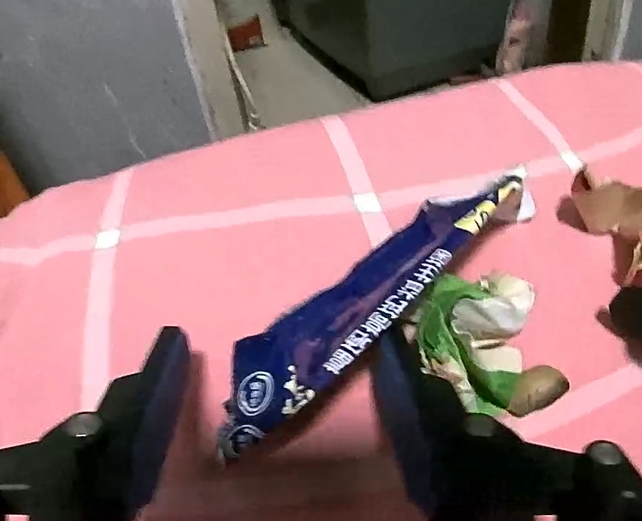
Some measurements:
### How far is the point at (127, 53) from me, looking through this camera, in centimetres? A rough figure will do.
42

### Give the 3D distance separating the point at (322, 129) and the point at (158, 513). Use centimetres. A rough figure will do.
18

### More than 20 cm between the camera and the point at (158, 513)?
No

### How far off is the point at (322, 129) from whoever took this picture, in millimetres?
212

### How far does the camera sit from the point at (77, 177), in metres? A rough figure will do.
0.50

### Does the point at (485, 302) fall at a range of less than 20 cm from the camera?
Yes

